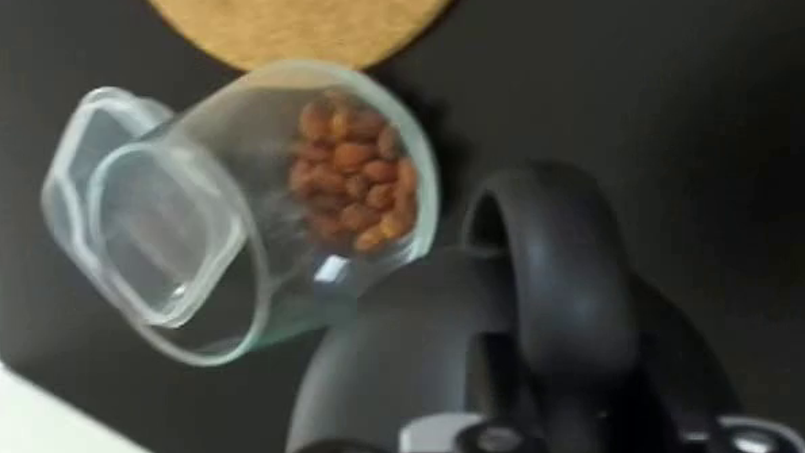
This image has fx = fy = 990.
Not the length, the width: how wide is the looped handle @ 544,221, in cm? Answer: 1.9 centimeters
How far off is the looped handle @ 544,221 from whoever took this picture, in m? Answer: 0.158 meters
